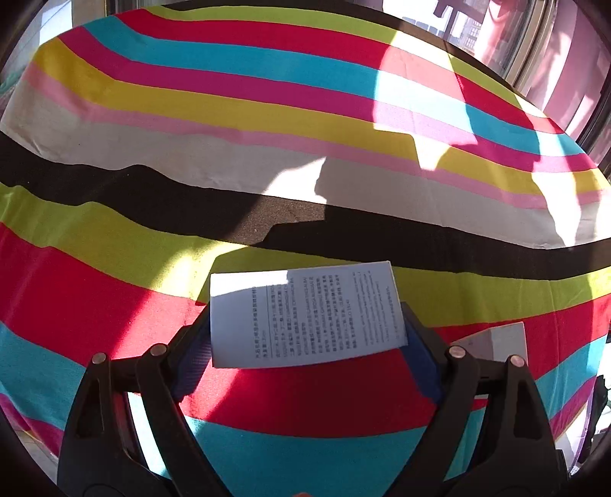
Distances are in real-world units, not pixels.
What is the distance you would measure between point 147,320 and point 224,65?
0.277 meters

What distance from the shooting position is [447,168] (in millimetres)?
225

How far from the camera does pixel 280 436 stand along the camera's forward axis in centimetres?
8.9

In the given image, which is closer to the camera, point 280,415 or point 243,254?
point 280,415

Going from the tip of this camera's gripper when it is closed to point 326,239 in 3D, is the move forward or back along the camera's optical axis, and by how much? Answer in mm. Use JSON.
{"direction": "forward", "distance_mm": 27}

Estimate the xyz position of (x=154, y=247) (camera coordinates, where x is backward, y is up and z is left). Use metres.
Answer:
(-0.131, -0.005, 0.100)

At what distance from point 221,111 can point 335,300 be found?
21.4 cm

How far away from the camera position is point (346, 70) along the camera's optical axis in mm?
237

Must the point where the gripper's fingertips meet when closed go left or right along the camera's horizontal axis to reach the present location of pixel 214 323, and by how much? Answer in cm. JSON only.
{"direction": "left", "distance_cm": 4.0}

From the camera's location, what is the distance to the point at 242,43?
0.220m

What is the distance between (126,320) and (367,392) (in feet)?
0.476

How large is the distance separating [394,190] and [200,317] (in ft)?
0.582

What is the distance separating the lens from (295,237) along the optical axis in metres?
0.154

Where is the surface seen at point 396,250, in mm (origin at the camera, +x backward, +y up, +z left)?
(-161, -7, -63)

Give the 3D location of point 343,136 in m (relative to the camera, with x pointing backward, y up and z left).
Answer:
(-0.217, 0.103, -0.036)

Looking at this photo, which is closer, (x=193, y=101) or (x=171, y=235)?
(x=171, y=235)

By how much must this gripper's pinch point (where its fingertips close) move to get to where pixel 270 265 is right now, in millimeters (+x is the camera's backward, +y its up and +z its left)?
(-10, 20, 23)

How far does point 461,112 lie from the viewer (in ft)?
0.807

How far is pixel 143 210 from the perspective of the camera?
0.136m

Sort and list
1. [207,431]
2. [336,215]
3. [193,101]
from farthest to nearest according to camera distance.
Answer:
[193,101], [336,215], [207,431]

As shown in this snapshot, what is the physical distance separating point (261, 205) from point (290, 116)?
0.116 meters

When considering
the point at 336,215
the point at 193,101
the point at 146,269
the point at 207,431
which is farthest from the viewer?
the point at 193,101

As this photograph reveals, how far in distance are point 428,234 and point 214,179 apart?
0.176 m

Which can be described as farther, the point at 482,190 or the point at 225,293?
the point at 482,190

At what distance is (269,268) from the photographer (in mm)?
140

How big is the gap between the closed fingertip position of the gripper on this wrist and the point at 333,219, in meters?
0.064

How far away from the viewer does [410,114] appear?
0.237 m
